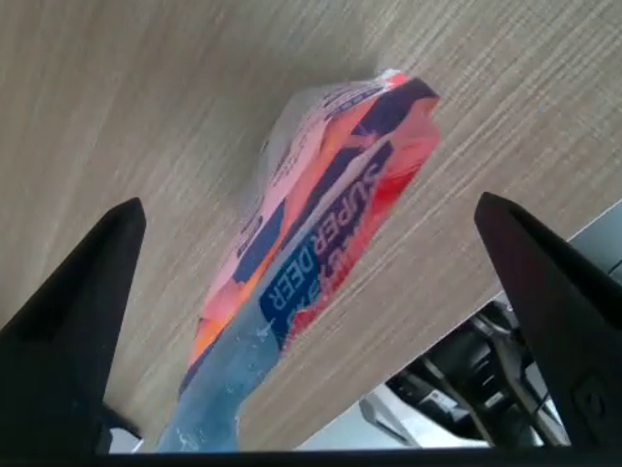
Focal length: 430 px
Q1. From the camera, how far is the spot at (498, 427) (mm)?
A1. Around 853 mm.

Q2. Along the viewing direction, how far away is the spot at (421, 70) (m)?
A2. Around 0.217 m.

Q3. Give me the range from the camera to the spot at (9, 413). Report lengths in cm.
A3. Around 6.0 cm.

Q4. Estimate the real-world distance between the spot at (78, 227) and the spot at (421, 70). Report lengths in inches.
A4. Around 10.2 in.

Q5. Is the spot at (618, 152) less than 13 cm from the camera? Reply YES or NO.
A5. NO.

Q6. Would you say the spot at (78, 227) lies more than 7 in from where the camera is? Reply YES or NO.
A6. YES.

